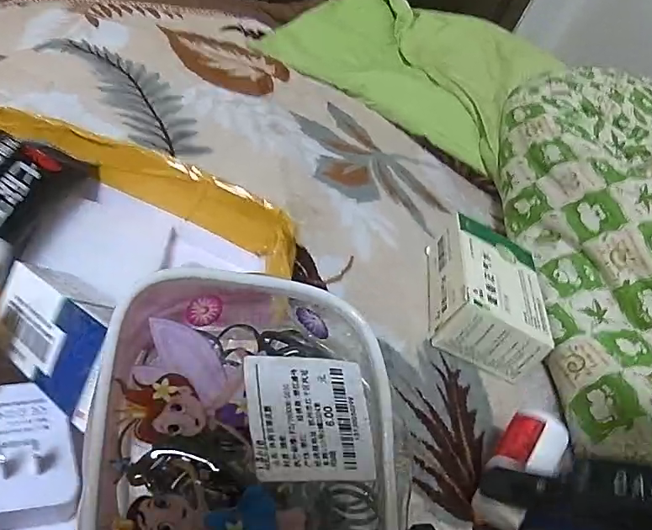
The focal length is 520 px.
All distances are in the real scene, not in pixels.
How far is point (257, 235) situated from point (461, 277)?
12.6 cm

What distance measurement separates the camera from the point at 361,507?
9.8 centimetres

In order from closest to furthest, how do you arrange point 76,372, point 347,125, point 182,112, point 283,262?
point 76,372
point 283,262
point 182,112
point 347,125

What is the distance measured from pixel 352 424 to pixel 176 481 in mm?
41

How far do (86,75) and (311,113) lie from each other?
8.00 inches

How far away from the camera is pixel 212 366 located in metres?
0.105

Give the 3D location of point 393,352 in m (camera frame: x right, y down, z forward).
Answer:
(0.040, 0.050, 0.299)

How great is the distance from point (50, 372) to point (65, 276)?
0.067 m

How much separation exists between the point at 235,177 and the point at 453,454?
0.227 metres

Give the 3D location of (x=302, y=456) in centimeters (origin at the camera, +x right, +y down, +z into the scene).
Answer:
(-0.4, 3.9, 10.0)

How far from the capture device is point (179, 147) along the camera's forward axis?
359 millimetres

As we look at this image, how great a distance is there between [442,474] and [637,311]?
21.1 centimetres

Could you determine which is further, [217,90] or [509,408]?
[217,90]

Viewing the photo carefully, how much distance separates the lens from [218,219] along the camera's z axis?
28.6cm

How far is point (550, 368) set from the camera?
339mm

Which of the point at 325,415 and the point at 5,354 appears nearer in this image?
the point at 325,415

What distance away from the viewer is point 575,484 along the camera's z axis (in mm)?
190

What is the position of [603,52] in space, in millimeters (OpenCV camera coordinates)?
(636, -523, 1003)

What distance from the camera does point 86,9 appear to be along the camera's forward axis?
0.500 metres

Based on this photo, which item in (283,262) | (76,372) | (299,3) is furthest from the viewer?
(299,3)

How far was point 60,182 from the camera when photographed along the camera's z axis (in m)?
0.239

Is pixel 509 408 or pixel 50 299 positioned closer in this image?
pixel 50 299

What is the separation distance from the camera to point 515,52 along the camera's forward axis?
2.063ft
